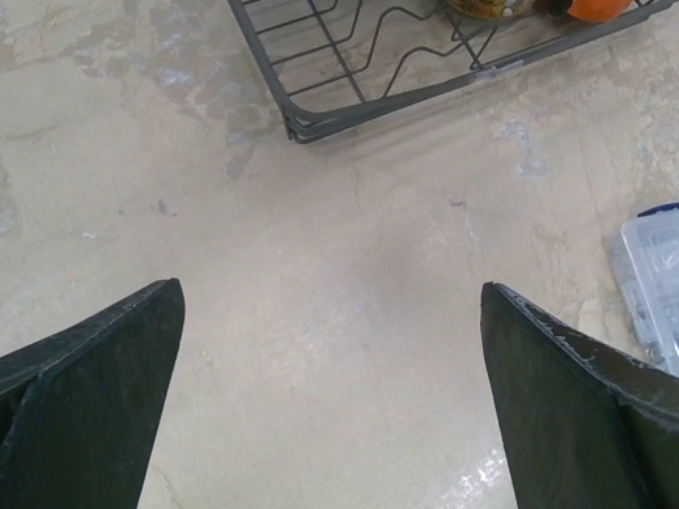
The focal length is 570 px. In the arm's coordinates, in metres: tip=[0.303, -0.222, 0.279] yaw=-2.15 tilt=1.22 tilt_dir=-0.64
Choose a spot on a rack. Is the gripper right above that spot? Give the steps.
Rack: at (364, 49)
Where the gripper would land: (282, 370)
Gap right in the picture ≈ 0.055 m
Gap up in the picture ≈ 0.265 m
Picture right, in the arm's axes = (cos(yaw), sin(yaw)) = (cos(-2.15), sin(-2.15)) = (-0.547, -0.837)
Picture up, in the arm's axes = (-sin(yaw), cos(yaw)) = (0.837, -0.547)
Move = gap right × picture right + gap up × picture up = 0.055 × (-0.547, -0.837) + 0.265 × (0.837, -0.547) = (0.192, -0.191) m
Goal = tip + move = (0.303, -0.222) + (0.192, -0.191) = (0.495, -0.413) m
Distance to move = √(0.192² + (-0.191)²) = 0.271 m
Lined up (within 0.02 m)? 0.271 ≥ 0.02, so no
